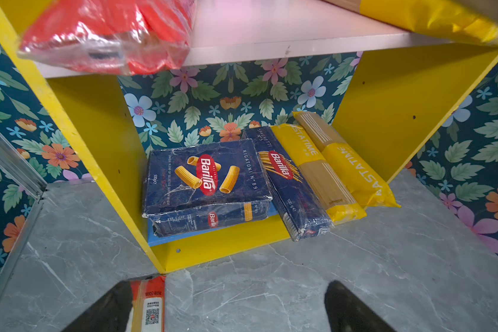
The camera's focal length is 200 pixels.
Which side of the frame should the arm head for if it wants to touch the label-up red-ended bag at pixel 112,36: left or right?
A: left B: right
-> A
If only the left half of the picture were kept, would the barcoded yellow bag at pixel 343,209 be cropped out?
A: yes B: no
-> A
